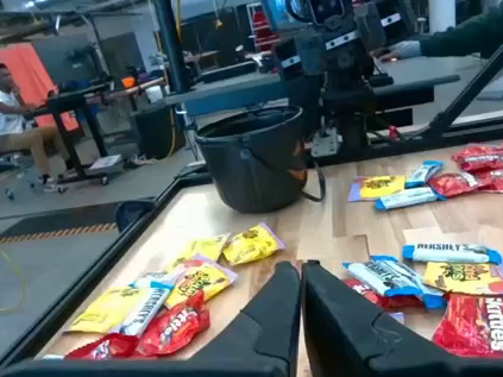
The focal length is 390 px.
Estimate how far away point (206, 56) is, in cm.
562.8
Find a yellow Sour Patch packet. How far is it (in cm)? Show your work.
Location: (252, 245)
Edge pixels: (226, 257), (274, 235)
Size in the image = √((274 − 226)² + (257 − 235)²) = 53 px
True size ≈ 7.0 cm
Depth = focal length × true size / size in the image = 390 × 7.0 / 53 = 51.5 cm
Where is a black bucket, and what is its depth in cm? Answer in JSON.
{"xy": [250, 143], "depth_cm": 53.8}
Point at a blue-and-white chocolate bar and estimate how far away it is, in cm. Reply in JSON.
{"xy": [453, 253], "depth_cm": 40.0}
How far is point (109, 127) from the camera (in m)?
5.118
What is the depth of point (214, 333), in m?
0.382
